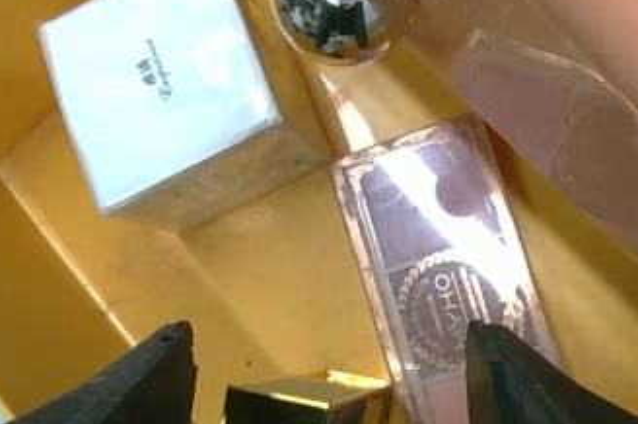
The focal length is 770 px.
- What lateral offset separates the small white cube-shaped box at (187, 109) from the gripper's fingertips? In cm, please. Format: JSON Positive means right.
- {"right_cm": -3.9}
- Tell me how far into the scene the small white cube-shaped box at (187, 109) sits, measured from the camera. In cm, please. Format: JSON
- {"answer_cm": 19.4}
